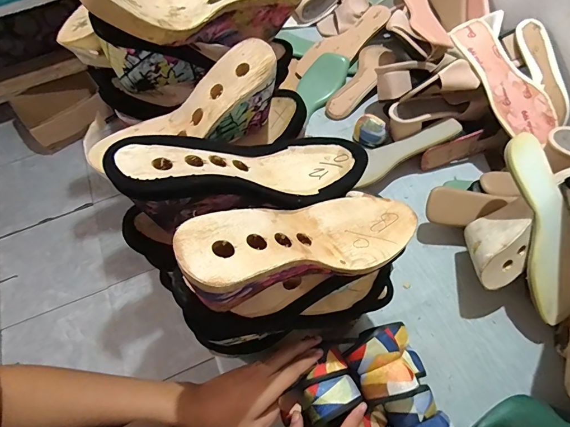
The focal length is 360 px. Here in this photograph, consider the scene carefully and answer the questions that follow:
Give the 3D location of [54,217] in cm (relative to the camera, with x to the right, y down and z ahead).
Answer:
(-93.3, 1.7, 147.8)

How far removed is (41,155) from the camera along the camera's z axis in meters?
1.618

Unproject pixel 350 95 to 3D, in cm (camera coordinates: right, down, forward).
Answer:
(13.1, -23.6, 72.1)

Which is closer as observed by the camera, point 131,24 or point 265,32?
point 131,24

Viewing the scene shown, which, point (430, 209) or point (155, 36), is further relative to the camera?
point (430, 209)

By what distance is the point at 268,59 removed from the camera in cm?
36.8

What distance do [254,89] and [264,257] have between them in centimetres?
19.2

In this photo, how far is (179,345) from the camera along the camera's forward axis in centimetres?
122.5

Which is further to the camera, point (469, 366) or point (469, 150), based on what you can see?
point (469, 150)

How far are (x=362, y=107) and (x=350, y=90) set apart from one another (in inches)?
1.66

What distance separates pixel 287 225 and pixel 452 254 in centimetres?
36.7

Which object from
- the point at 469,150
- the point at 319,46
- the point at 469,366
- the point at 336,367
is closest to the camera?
the point at 336,367

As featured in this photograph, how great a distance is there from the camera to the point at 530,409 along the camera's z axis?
394 millimetres

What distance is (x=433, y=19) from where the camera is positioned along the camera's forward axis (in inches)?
28.20

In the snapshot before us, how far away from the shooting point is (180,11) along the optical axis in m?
0.410

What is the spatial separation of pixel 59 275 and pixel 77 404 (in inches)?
47.16

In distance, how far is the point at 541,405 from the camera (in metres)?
0.395

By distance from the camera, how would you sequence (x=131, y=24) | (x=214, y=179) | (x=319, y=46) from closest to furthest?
1. (x=214, y=179)
2. (x=131, y=24)
3. (x=319, y=46)

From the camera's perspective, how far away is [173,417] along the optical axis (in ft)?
1.185

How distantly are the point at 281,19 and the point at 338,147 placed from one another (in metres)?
0.185

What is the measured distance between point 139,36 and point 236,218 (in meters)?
0.235

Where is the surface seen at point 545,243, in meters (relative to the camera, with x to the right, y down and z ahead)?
(0.328, 0.038, 0.452)

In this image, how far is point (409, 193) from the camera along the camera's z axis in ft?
2.079
